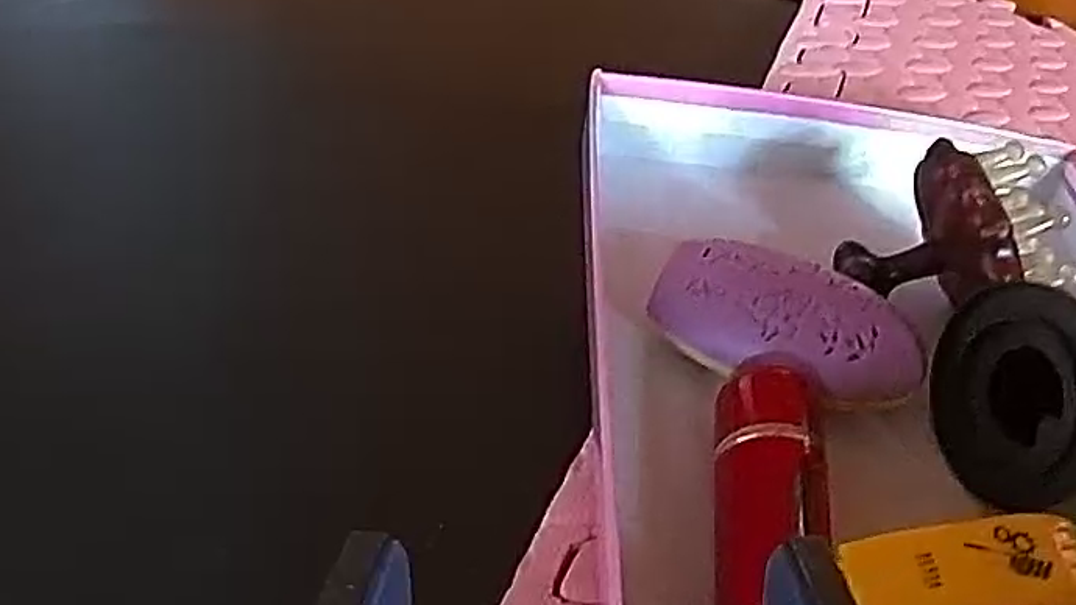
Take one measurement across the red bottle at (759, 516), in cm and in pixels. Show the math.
True size ~ 2.5 cm
Opposite edges: (714, 516), (830, 516)
Apparent size = 830 - 714 = 116 px
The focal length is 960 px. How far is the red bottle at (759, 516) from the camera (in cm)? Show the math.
Distance = focal length * true size / apparent size = 960 * 2.5 / 116 = 20.7 cm
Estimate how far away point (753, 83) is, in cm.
43.7
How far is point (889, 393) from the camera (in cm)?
23.1
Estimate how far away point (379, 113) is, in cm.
38.6
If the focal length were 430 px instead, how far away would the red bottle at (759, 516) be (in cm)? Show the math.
Distance = focal length * true size / apparent size = 430 * 2.5 / 116 = 9.3 cm
